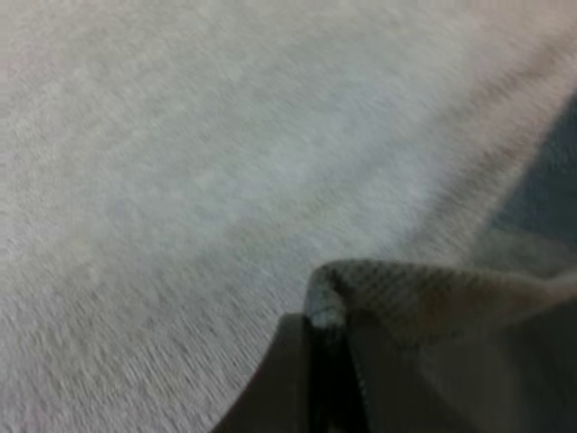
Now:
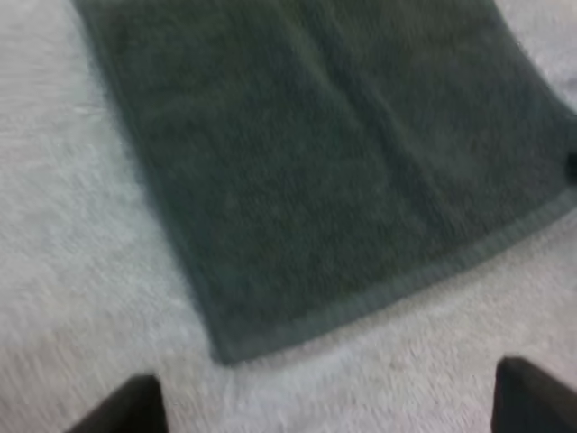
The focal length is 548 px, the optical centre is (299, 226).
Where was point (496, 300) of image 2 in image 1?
out of view
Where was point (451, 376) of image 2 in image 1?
out of view
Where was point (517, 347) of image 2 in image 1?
out of view
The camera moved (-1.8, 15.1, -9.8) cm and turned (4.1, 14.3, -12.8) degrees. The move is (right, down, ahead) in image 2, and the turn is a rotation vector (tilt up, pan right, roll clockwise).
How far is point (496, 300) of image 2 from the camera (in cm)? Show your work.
In image 1: out of view, so can't triangulate
Estimated depth ≈ 33.8 cm
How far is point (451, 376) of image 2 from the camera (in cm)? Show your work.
In image 1: out of view, so can't triangulate
Estimated depth ≈ 31.3 cm
